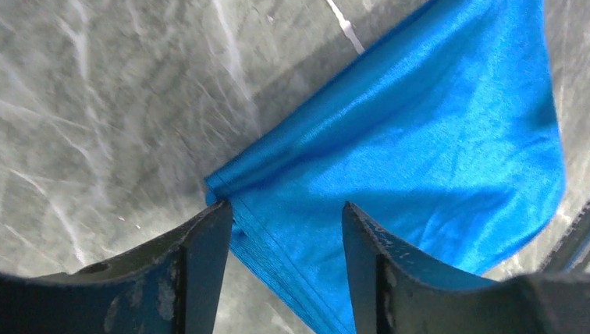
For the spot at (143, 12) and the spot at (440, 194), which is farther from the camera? spot at (440, 194)
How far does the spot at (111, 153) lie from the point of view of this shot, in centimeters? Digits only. 13.4
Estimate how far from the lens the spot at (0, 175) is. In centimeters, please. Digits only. 12.0
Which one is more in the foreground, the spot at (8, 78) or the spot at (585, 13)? spot at (8, 78)
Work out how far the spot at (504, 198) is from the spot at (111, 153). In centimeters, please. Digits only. 28.7
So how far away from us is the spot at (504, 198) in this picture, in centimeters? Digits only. 27.5
